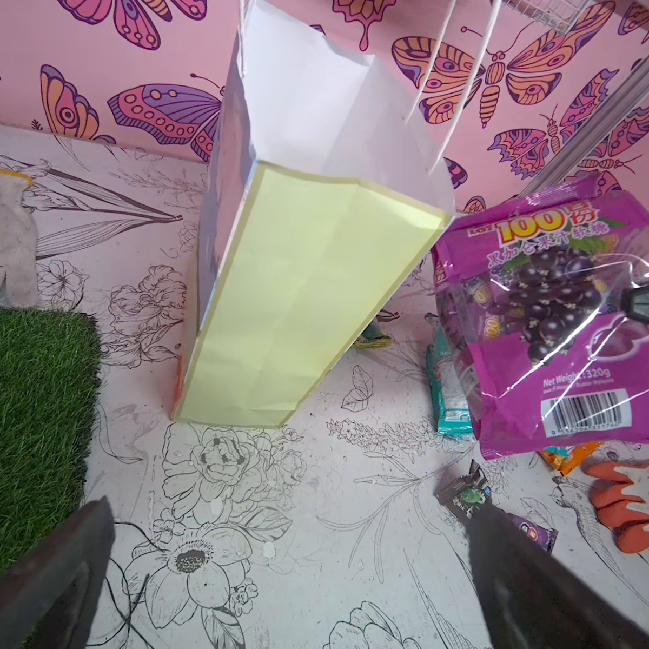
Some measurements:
Scanning the gripper left-to-right across the camera view, does it line up with the purple grape pouch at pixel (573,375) after or before crossing where it is now? Return JSON. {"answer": "after"}
If the hand sits mid-frame, which side of it, right or left, has less room to spare because of the purple grape pouch? Return JSON. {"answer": "right"}
